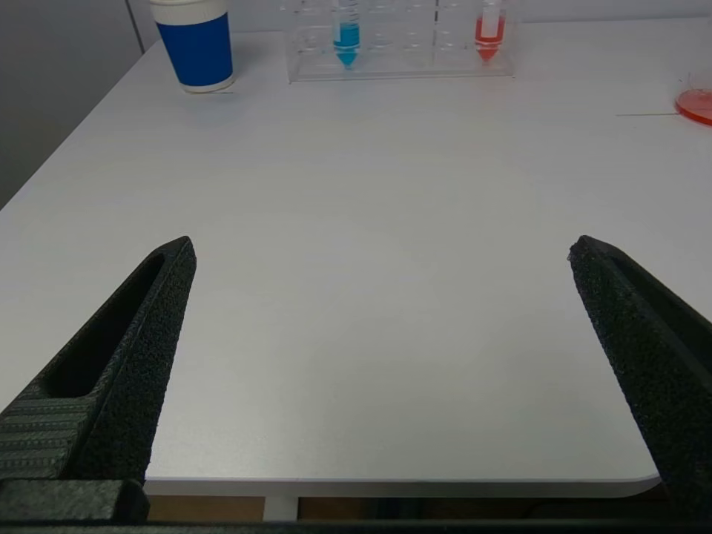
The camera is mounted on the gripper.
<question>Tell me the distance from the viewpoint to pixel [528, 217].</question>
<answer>About 12.9 inches from the camera.</answer>
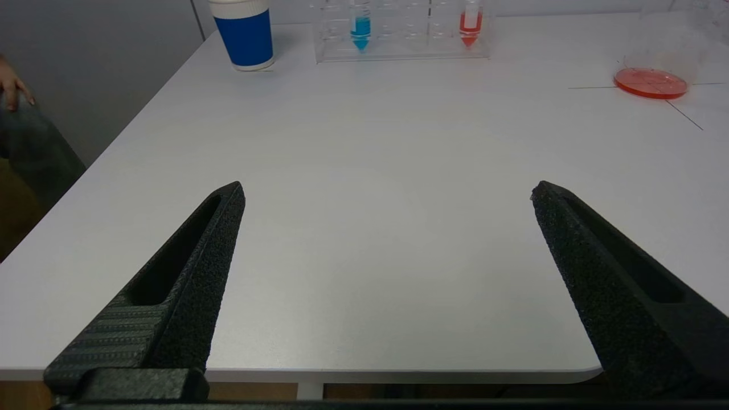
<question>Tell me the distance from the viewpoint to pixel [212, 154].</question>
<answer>About 14.2 inches from the camera.</answer>
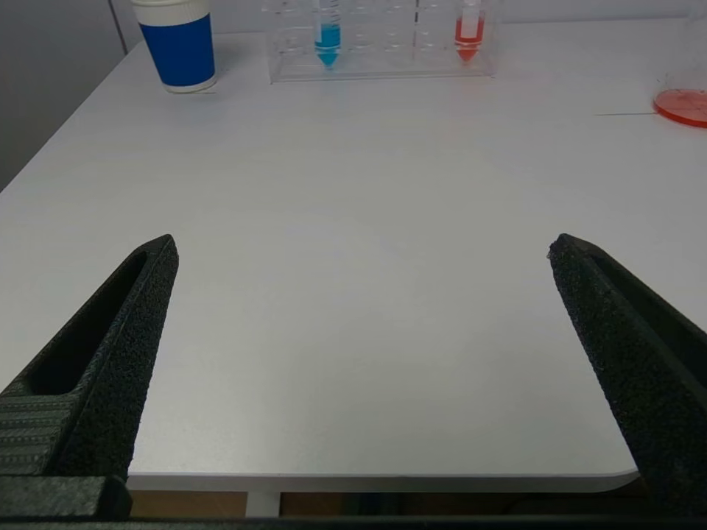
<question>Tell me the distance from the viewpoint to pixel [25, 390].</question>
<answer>About 2.8 inches from the camera.</answer>
